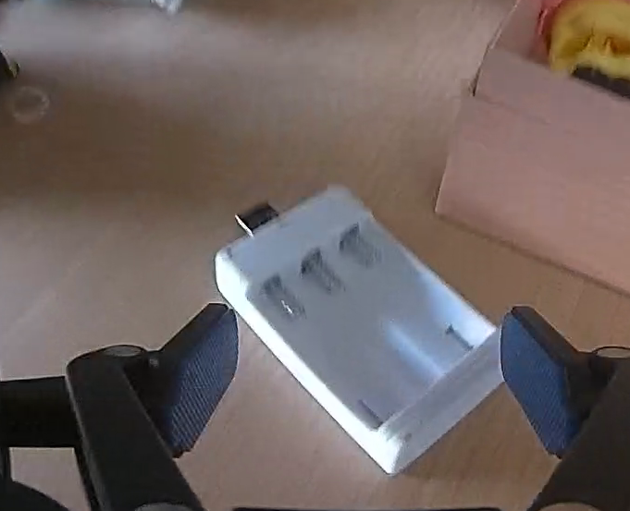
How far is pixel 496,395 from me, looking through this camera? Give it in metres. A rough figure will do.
0.20 meters

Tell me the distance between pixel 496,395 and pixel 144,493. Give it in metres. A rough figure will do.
0.15 meters

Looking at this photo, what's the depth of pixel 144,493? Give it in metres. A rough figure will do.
0.07 meters

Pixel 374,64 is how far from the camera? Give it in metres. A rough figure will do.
0.28 meters

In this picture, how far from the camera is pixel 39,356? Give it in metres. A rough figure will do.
0.20 meters

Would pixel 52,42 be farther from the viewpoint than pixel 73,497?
yes

